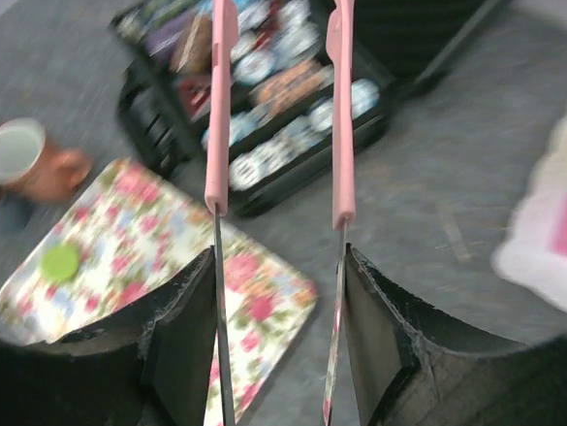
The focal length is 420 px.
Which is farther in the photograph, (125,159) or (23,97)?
(23,97)

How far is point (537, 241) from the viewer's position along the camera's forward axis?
16.05 inches

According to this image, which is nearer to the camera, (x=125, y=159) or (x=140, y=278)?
(x=140, y=278)

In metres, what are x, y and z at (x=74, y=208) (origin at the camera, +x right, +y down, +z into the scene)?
(-0.243, -0.006, 0.487)

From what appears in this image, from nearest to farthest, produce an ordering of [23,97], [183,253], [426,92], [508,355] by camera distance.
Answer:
[508,355] → [183,253] → [426,92] → [23,97]

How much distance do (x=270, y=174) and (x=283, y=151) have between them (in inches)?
1.08

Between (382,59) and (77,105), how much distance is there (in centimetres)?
40.1

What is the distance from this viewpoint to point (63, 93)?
0.573 metres

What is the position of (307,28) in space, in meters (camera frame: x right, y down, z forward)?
(0.028, -0.216, 0.488)

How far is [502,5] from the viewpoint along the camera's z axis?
1.268 ft

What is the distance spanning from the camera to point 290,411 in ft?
1.281

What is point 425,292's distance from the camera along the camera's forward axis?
1.358 ft

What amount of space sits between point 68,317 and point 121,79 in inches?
12.52

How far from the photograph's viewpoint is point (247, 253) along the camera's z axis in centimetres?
44.8

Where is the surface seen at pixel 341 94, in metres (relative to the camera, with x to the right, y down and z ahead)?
(0.022, -0.044, 0.156)

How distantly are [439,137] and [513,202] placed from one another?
105 millimetres

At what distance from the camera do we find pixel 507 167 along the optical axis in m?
0.450

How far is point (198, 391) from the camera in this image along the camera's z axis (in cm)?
10.4

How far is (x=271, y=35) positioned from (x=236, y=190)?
0.644 feet

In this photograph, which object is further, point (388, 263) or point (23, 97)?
point (23, 97)

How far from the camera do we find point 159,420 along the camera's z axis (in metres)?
0.073

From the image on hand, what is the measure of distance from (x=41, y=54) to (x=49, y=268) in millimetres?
337

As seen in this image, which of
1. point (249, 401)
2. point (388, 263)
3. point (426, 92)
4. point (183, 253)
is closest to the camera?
point (249, 401)
